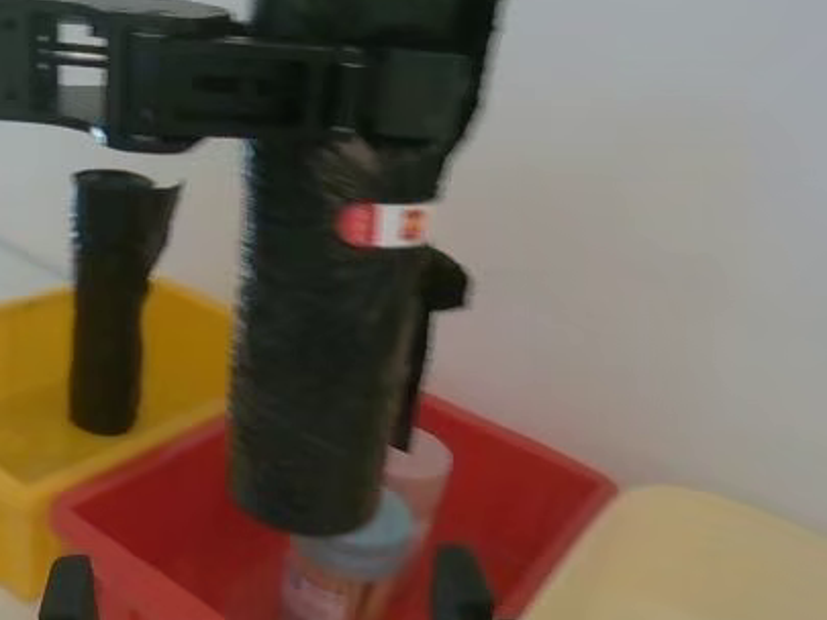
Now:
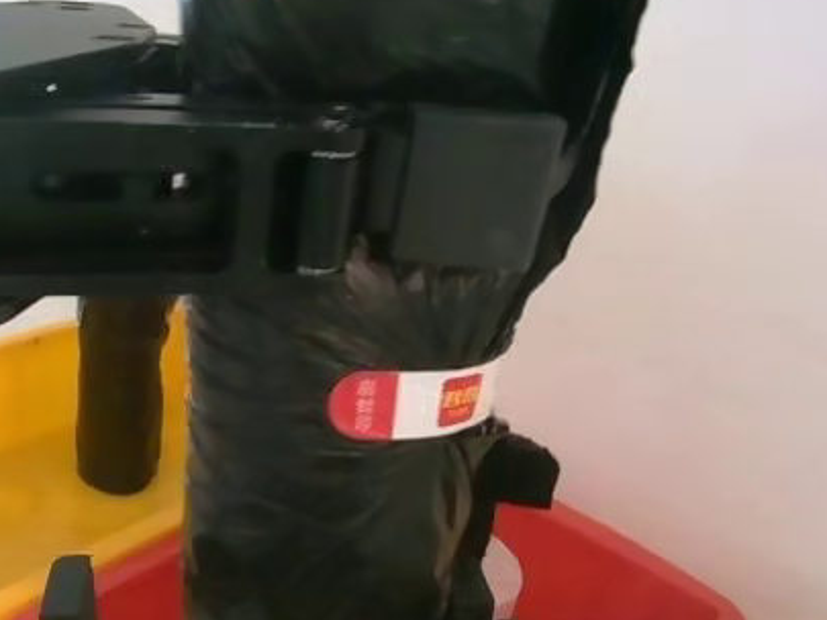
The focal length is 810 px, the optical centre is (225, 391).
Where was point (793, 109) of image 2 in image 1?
[633, 97]
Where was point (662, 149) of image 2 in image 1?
[542, 130]
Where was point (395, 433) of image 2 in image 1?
[378, 243]
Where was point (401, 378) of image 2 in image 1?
[380, 208]
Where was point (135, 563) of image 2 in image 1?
[143, 461]
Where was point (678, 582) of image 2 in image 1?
[568, 466]
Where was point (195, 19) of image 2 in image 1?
[262, 4]
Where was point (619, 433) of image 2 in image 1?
[520, 362]
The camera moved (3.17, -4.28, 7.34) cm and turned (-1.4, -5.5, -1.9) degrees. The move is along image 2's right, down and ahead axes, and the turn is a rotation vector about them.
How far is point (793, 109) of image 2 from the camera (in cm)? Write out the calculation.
In image 1: (633, 97)
Lens distortion: too large to triangulate
Depth by eye ≈ 30.7 cm
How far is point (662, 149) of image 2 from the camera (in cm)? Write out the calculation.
In image 1: (542, 130)
Lens distortion: small
Without the rotation = (542, 130) rotated by (1.4, 5.5, 1.9) degrees = (648, 108)
Disparity in y = 108 - 149 = -41 px
Pixels from centre = 108 - 391 = -283 px
Depth = (focal length · move down - pixels from centre · move ahead) / disparity = (810 · (-4.28) - (-283) · 7.34) / (-41) = (-3466.8 - (-2077.22)) / (-41) = -1389.58 / (-41) = 33.9 cm
